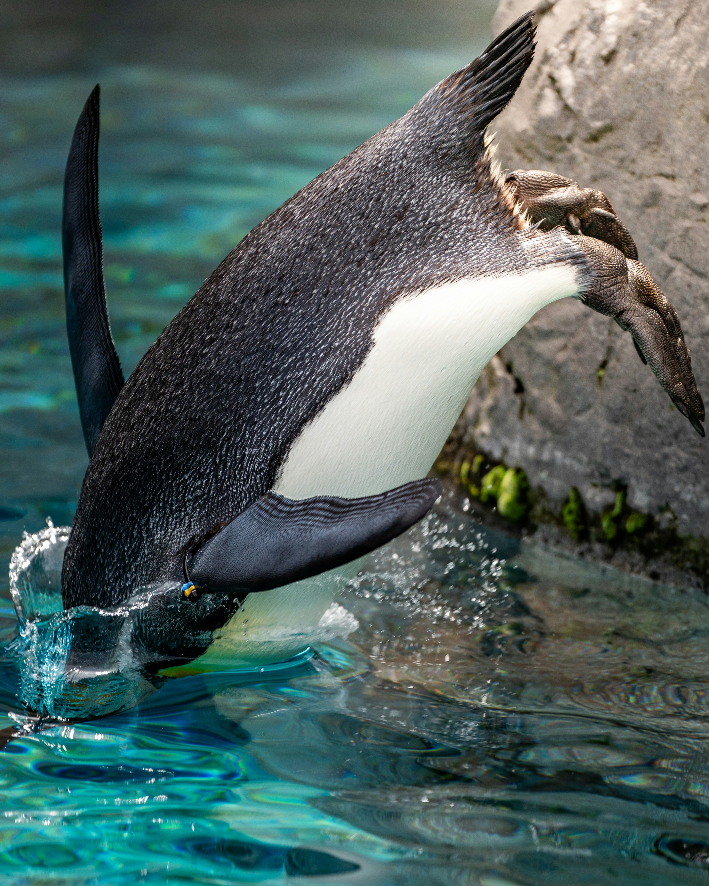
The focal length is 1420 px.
* **the penguin near <323, 371> depth from viewpoint:** 109.7 cm.
